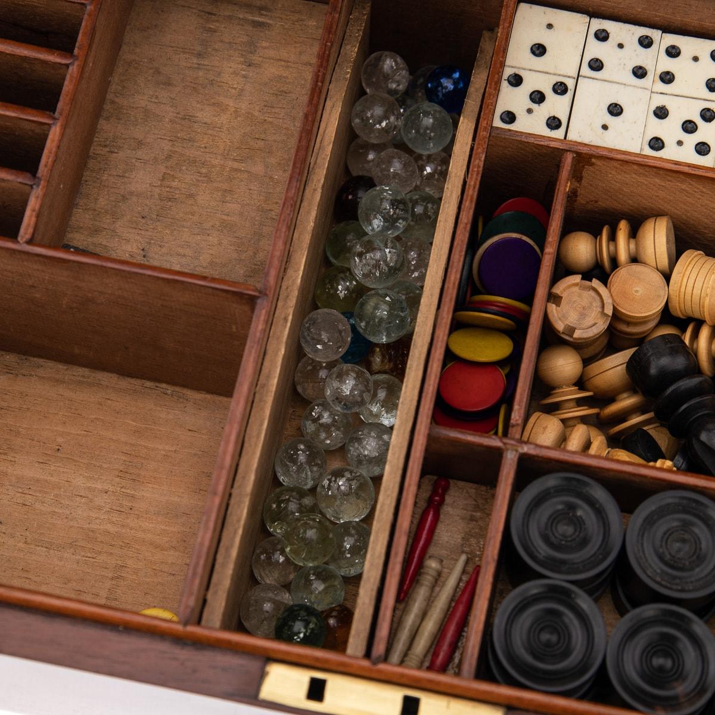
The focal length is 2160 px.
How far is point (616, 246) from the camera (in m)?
0.614
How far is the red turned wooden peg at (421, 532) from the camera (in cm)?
59.1
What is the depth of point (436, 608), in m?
0.580
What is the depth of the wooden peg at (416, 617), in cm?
58.2
